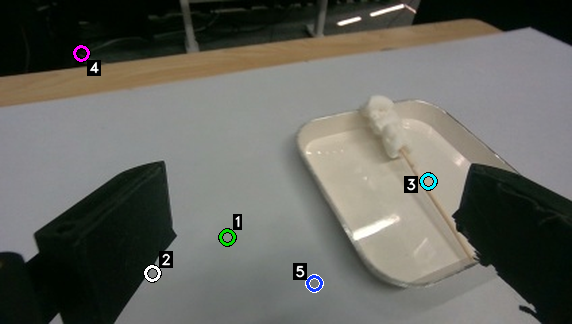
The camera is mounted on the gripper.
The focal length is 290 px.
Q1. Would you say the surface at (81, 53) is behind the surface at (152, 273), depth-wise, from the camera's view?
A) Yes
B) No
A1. A

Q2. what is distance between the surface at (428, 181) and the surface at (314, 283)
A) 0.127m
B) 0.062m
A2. A

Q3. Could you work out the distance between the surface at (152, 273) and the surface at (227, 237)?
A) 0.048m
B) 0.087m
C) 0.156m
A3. A

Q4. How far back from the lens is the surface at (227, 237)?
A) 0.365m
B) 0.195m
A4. B

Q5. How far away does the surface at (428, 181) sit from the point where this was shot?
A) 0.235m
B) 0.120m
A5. A

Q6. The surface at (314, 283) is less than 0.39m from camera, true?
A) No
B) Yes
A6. B

